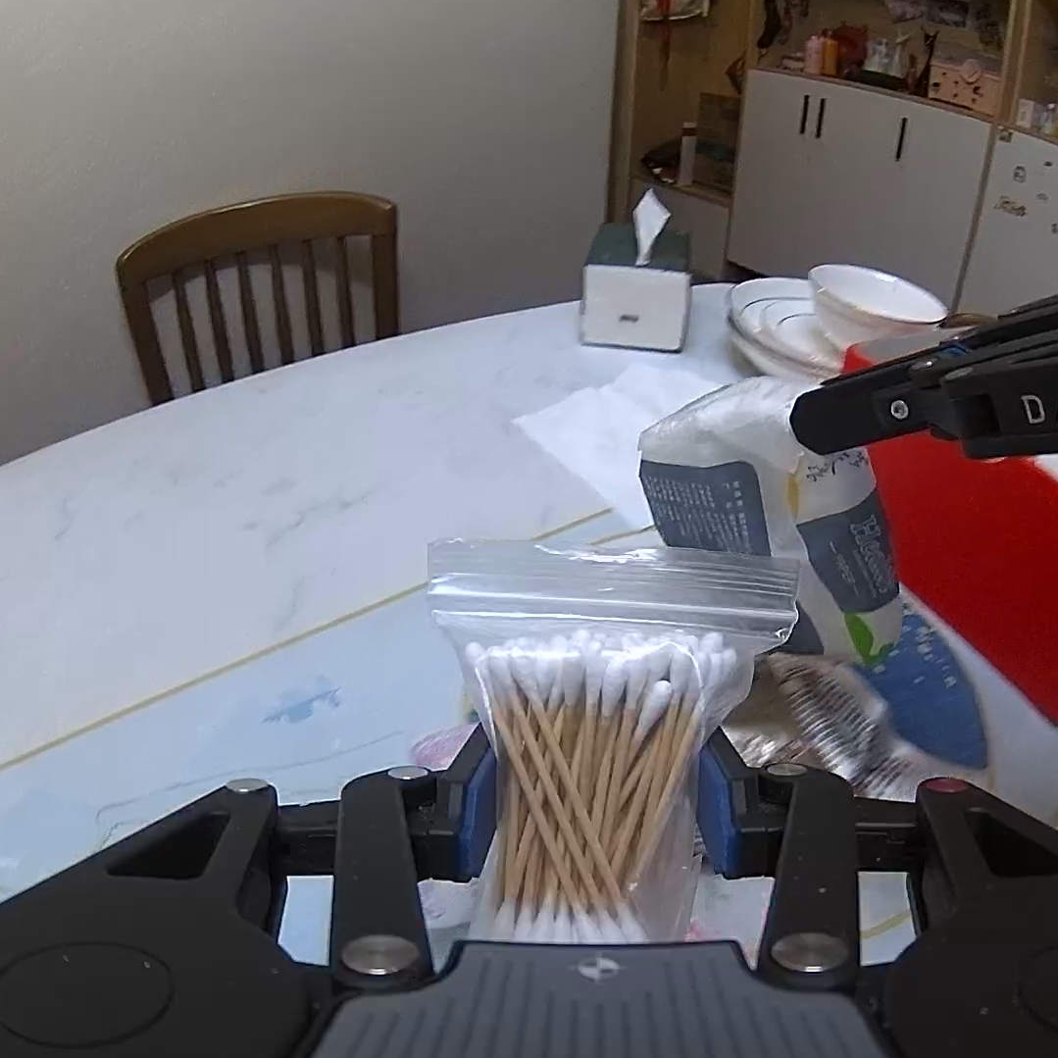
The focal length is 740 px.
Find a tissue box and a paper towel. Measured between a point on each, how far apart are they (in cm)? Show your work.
Tissue box: pixel (635, 286), depth ~ 56.6 cm
Paper towel: pixel (604, 419), depth ~ 50.0 cm
Offset in the image plane ~ 12.7 cm
Depth offset = 56.6 - 50.0 = 6.6 cm
Distance = sqrt(offset in the image plane**2 + depth offset**2) = sqrt(12.7**2 + 6.6**2) = 14.3 cm
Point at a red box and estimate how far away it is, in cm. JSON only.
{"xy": [1026, 566], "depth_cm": 31.0}
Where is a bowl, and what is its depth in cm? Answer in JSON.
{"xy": [799, 320], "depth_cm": 58.4}
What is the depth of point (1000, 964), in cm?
5.2
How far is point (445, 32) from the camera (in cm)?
96.7
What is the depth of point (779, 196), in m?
2.350
